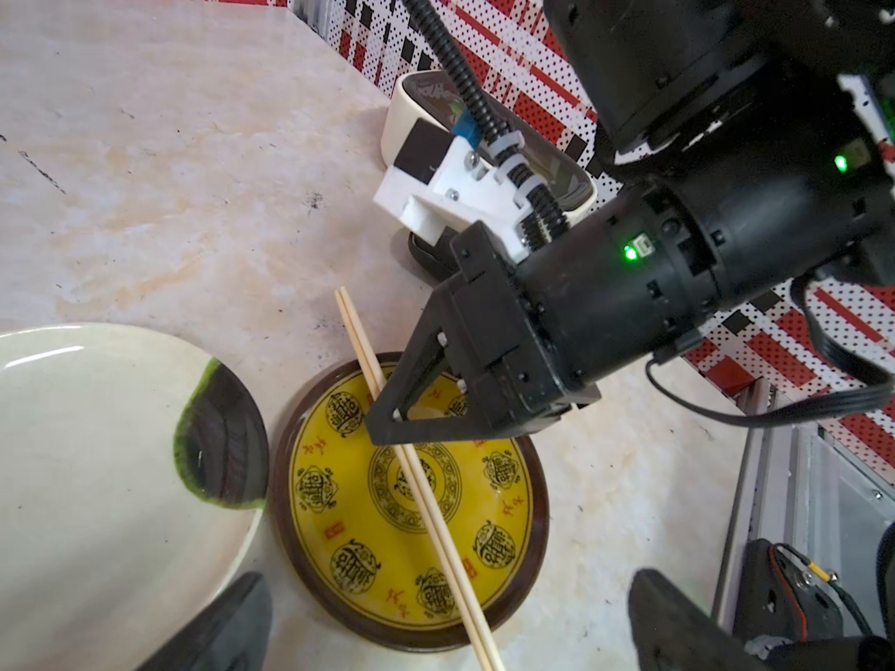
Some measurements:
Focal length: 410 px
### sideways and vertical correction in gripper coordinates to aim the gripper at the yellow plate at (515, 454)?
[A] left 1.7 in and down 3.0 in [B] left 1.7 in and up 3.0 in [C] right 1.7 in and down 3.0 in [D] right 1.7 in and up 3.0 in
C

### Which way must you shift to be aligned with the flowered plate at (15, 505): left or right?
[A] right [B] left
B

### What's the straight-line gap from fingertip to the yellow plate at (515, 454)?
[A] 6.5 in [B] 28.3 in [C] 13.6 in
A

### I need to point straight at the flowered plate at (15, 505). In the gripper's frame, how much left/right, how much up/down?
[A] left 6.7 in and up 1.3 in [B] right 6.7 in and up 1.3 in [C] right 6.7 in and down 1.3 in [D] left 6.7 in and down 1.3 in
D

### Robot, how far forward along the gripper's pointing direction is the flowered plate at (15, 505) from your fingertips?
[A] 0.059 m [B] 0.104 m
A

